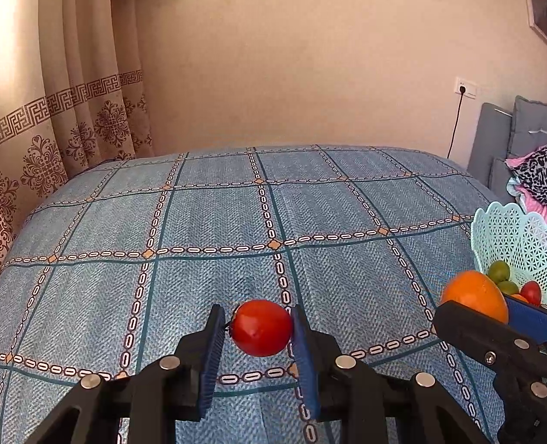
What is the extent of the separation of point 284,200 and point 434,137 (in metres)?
1.28

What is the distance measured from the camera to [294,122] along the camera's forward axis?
109.1 cm

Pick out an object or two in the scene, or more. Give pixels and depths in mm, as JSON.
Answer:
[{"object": "blue bed", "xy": [214, 222], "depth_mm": 291}, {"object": "red tomato", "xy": [262, 327], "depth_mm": 104}]

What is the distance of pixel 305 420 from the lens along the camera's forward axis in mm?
133

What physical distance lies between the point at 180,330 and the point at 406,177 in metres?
0.40

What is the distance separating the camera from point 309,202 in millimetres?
328

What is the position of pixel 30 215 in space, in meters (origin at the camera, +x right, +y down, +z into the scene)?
(-0.393, -0.023, 0.297)

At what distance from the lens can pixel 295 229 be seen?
28.4cm

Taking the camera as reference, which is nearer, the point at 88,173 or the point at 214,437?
the point at 214,437

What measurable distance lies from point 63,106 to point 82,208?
0.31 meters

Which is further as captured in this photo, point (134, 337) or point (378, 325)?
point (378, 325)

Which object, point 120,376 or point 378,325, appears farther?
point 378,325

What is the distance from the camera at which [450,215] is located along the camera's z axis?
312 mm

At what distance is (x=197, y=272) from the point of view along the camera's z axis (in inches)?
9.05

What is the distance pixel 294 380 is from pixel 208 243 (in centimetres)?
15.9

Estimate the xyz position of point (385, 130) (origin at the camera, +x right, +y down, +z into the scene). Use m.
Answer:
(0.537, -0.448, 1.147)

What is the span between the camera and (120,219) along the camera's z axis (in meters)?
0.28

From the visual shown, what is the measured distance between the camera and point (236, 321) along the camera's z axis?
10.7 centimetres
